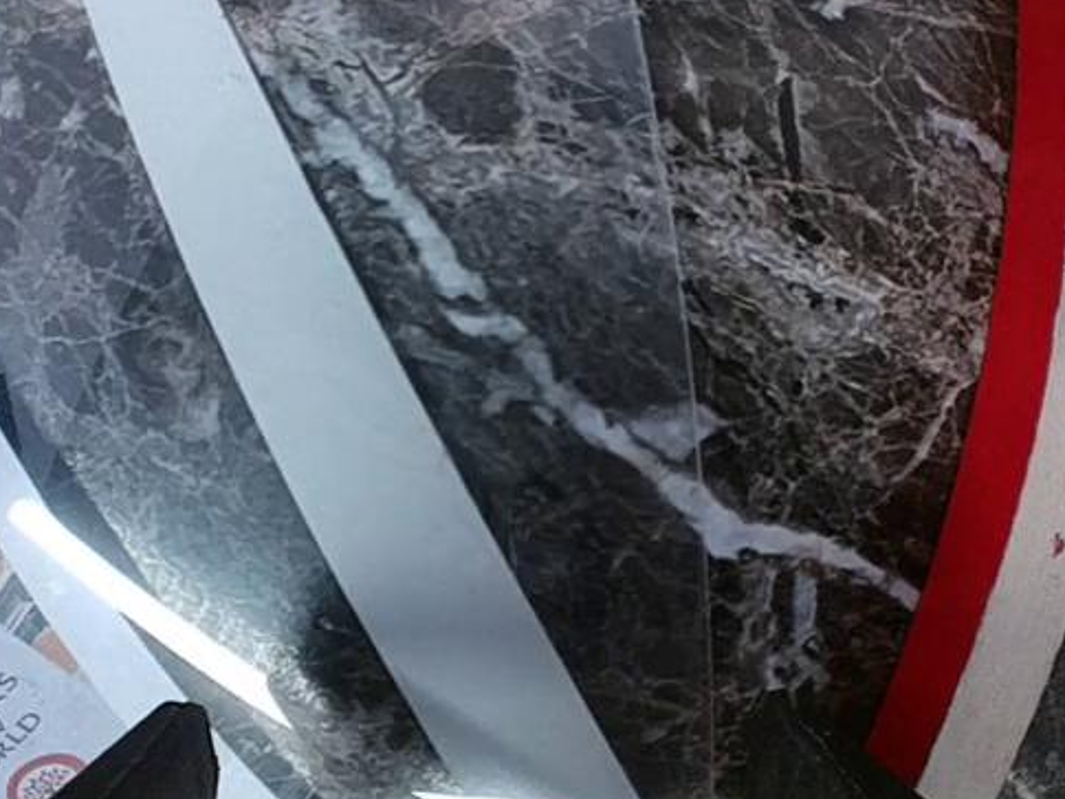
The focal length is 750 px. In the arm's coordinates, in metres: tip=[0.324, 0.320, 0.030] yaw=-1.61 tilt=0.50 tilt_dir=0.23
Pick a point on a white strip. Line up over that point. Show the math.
White strip: at (408, 546)
Going straight down, the gripper lands at: (498, 702)
Offset right in the image ~ -0.014 m
Offset up in the image ~ 0.024 m
Image right, in the arm's axes = (cos(yaw), sin(yaw)) = (cos(-1.61), sin(-1.61)) = (-0.039, -0.999)
Image up, in the arm's axes = (-sin(yaw), cos(yaw)) = (0.999, -0.039)
Move = offset right * image right + offset up * image up = -0.014 * (-0.039, -0.999) + 0.024 * (0.999, -0.039) = (0.025, 0.013) m
Target = tip + move = (0.324, 0.320) + (0.025, 0.013) = (0.349, 0.333) m
Length of the move = sqrt(0.025**2 + 0.013**2) = 0.028 m
Lined up to begin with (within 0.02 m)? 0.028 >= 0.02, so no
